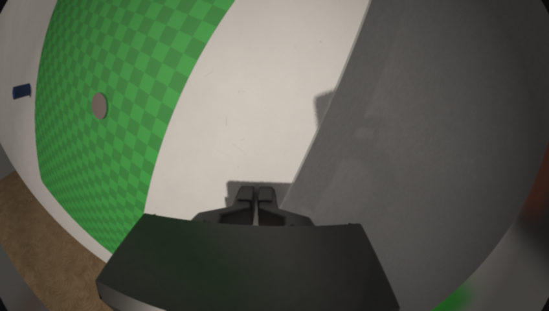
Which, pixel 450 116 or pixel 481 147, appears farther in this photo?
pixel 481 147

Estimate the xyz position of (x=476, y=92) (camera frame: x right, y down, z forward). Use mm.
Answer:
(1324, -414, 706)

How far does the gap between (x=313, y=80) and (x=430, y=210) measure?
4.970ft

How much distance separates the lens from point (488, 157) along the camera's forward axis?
86.1 cm

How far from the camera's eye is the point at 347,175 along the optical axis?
93.5cm

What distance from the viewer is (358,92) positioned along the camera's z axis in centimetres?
78.3

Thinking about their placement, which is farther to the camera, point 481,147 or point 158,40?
point 481,147

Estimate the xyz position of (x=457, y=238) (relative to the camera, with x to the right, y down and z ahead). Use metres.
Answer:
(1.851, 0.835, 1.180)

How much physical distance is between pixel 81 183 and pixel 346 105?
0.899m

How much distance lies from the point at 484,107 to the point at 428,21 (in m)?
0.770

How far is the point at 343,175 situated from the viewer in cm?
93.5

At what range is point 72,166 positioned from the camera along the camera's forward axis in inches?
4.86

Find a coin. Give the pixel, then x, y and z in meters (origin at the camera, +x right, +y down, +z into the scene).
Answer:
(100, 105), at (-0.132, -0.038, 0.100)

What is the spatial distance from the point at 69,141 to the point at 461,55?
154.5 cm

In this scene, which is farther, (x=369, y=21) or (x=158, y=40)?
(x=369, y=21)

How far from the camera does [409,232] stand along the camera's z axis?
1.099 meters

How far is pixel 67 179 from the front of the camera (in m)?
0.131

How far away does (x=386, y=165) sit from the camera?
909 mm
